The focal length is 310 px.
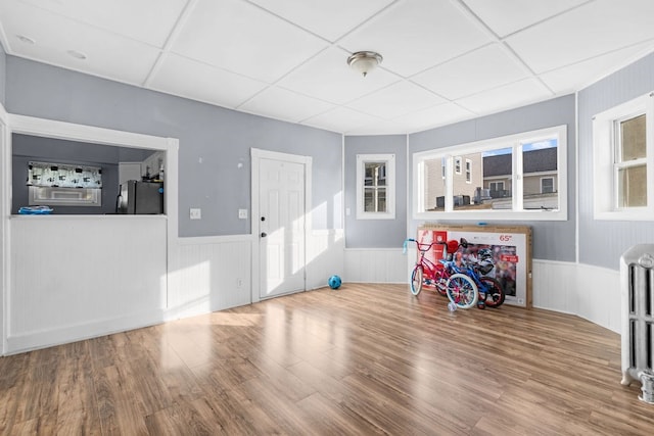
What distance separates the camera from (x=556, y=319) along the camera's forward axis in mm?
3760

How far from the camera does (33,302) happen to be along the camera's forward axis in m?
2.97

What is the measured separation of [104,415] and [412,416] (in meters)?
1.94

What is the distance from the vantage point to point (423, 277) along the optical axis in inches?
197

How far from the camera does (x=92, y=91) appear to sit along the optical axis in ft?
10.7

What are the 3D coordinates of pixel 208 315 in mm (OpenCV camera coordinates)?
(-1512, 1243, 4012)

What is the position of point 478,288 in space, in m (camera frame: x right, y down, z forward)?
(2.04, 0.95, 4.21)

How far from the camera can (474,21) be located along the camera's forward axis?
243 centimetres

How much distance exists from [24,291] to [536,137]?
20.0 feet

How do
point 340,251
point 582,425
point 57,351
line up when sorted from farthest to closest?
1. point 340,251
2. point 57,351
3. point 582,425

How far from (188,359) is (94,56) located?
2.92 metres

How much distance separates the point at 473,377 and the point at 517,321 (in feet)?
5.55

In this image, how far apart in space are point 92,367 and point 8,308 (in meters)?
1.04

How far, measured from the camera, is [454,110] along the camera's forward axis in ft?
14.8

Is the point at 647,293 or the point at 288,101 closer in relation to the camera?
the point at 647,293

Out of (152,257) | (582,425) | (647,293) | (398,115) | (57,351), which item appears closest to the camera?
(582,425)

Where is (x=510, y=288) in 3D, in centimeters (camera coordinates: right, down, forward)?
(253, 97, 432)

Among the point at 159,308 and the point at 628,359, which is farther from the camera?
the point at 159,308

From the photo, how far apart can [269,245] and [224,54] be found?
2678mm

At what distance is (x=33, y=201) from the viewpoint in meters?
4.89

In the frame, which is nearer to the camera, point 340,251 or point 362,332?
point 362,332

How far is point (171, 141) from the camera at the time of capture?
3.78 m

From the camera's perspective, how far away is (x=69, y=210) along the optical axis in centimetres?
517
